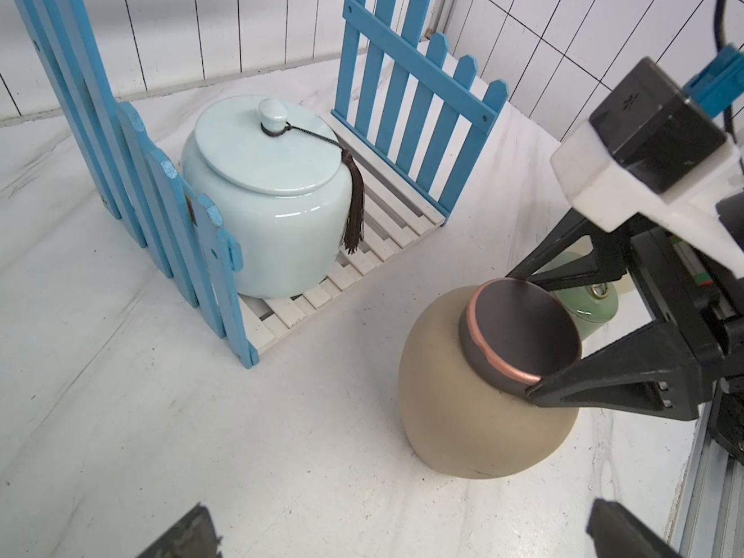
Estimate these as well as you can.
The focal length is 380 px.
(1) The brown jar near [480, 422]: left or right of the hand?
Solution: right
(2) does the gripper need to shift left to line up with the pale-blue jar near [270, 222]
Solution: yes
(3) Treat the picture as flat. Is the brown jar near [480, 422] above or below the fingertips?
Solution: above
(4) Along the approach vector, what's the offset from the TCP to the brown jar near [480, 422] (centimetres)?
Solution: ~10.0 centimetres
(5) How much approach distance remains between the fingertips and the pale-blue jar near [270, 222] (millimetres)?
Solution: ~186 millimetres
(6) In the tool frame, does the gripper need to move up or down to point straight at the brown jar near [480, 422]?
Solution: down
